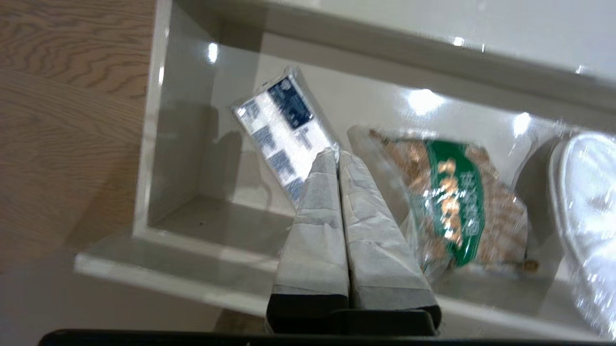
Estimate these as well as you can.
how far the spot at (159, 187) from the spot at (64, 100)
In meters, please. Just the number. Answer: 0.785
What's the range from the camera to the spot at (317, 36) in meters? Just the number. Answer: 0.404
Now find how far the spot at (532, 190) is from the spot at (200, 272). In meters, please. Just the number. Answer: 0.491
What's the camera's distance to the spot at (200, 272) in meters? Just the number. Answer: 0.331
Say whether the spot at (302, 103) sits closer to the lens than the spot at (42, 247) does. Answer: Yes
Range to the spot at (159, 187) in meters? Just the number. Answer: 0.369
